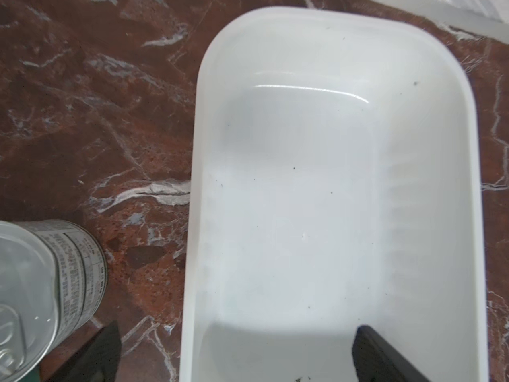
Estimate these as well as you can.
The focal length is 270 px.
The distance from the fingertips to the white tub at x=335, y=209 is 15 cm.
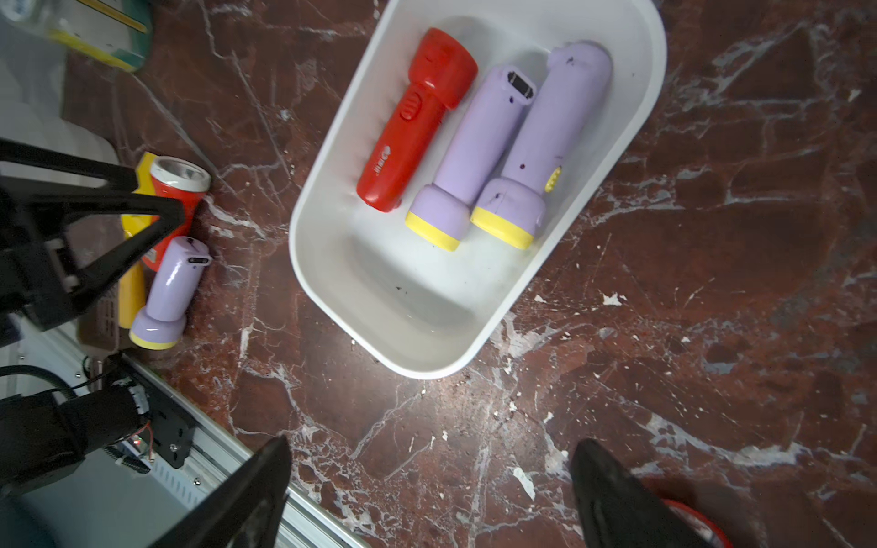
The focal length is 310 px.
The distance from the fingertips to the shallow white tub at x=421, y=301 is 18 cm.
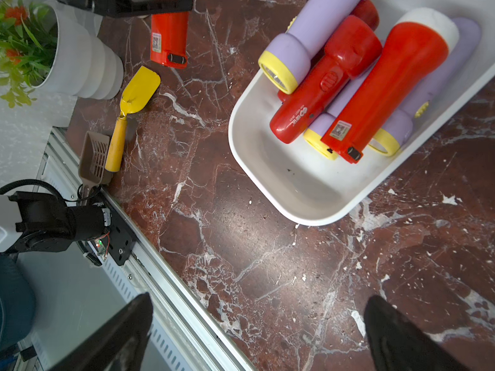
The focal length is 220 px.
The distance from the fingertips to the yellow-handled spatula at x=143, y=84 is 42 cm.
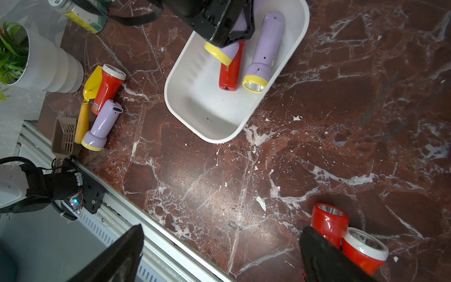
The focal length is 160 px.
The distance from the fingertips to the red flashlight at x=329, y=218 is 21 cm.
